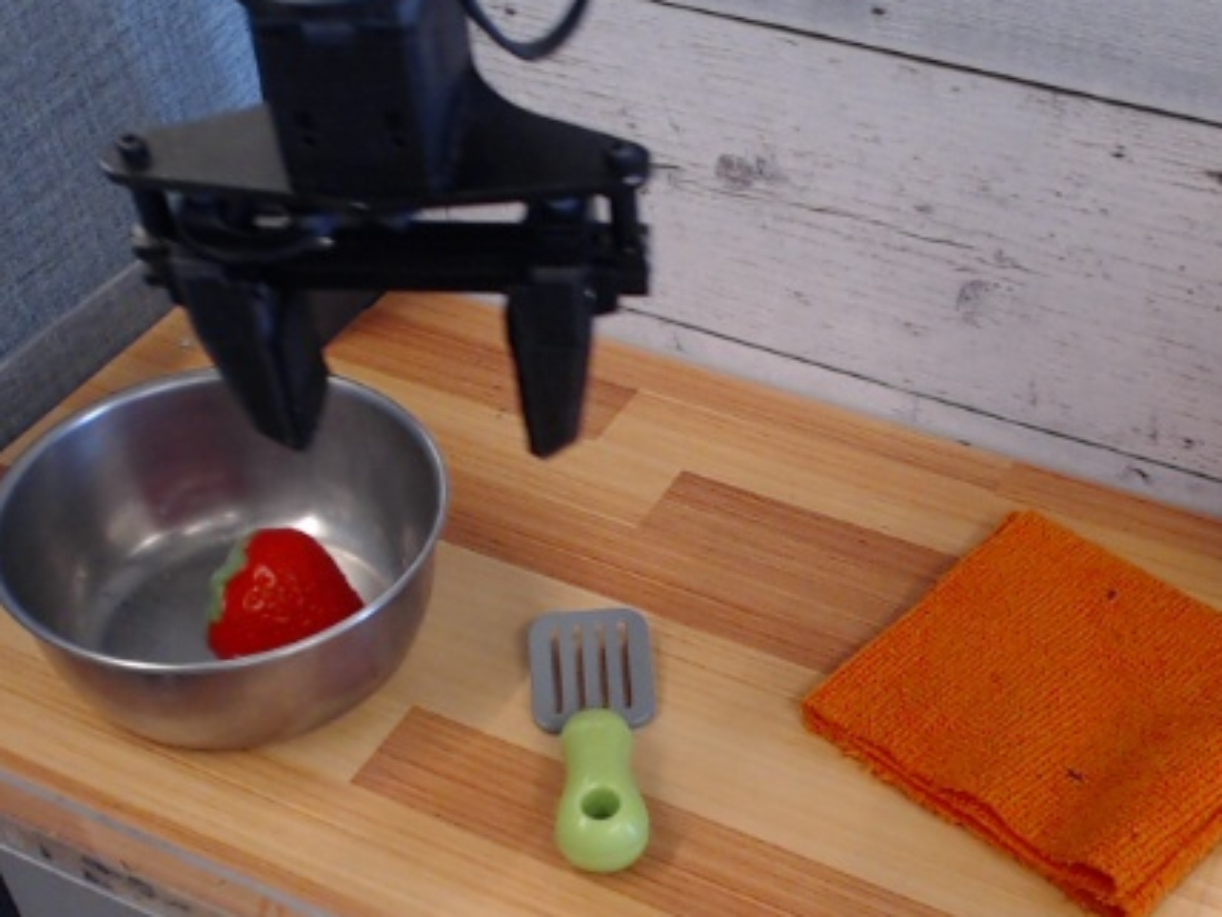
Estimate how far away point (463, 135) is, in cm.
32.8
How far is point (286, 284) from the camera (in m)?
0.343
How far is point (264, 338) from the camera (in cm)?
34.3
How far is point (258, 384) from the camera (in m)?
0.352
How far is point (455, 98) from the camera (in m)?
0.327
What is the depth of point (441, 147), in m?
0.317
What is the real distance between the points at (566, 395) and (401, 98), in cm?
7.0
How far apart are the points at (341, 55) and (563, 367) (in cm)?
7.4
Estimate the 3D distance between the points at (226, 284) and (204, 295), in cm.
0.6
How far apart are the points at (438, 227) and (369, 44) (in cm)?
5.1
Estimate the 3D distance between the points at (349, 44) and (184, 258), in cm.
6.1
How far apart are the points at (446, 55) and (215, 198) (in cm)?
5.5
